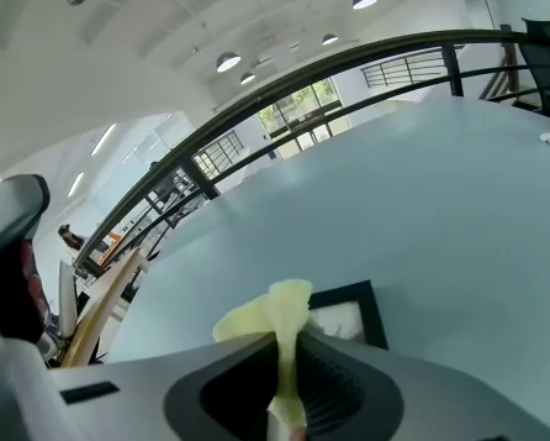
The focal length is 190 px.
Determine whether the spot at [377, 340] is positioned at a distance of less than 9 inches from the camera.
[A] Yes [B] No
A
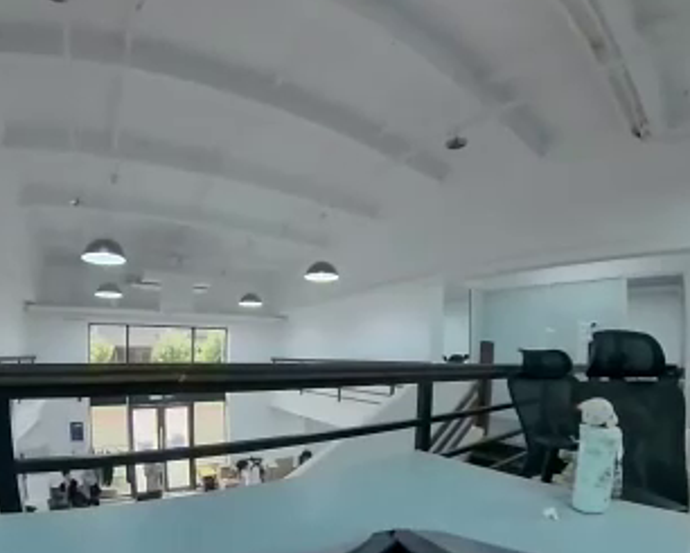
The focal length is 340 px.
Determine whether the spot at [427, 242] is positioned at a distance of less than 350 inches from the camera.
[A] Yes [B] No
A
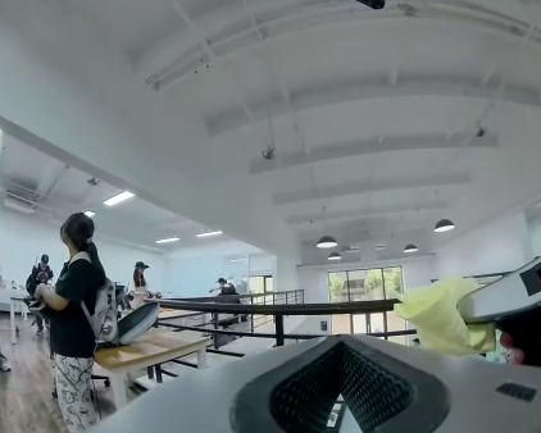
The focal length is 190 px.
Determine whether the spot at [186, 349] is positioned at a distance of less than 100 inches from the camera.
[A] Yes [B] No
A
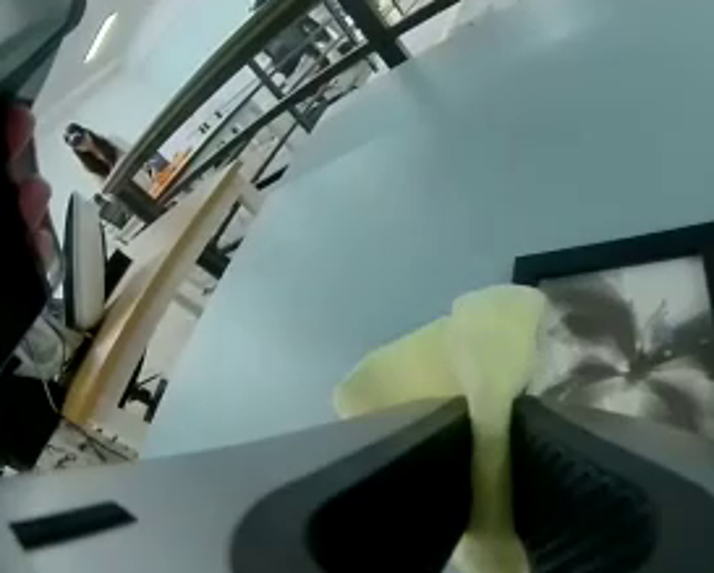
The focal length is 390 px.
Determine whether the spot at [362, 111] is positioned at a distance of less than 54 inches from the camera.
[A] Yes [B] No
A
